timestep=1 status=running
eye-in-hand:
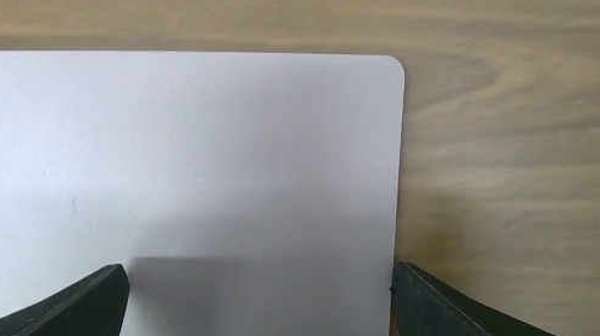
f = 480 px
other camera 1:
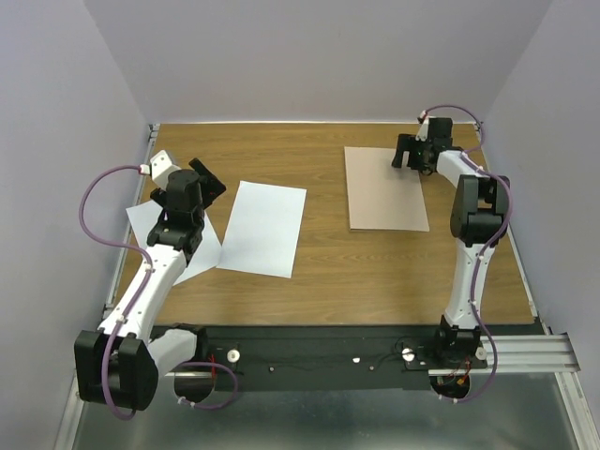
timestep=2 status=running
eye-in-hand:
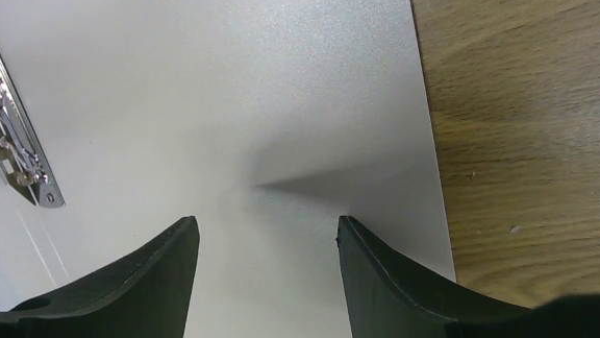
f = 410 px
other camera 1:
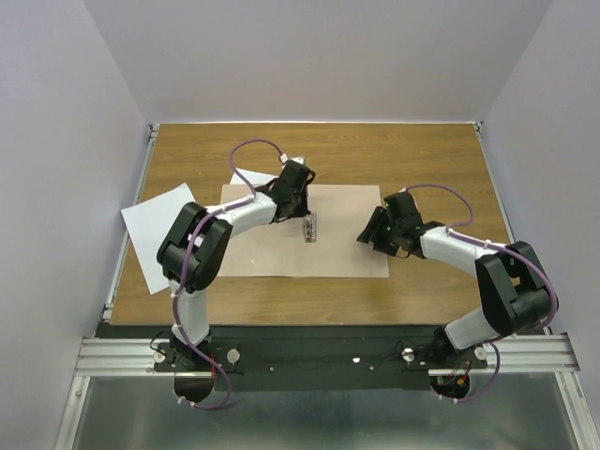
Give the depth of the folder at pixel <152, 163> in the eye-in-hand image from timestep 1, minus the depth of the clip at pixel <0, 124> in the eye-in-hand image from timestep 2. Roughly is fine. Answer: -7cm
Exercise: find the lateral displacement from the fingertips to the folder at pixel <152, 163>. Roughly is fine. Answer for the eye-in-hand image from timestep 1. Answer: left 4cm
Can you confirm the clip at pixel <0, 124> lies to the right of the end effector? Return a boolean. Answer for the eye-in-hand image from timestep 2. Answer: false
